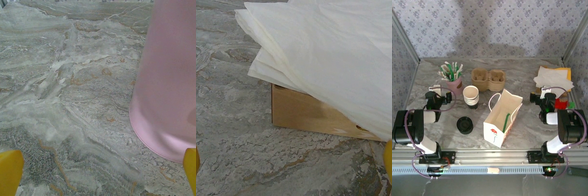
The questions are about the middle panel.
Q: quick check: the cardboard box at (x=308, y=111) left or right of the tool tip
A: Right.
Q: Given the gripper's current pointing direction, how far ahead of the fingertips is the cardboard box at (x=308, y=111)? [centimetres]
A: ~4.8 centimetres.
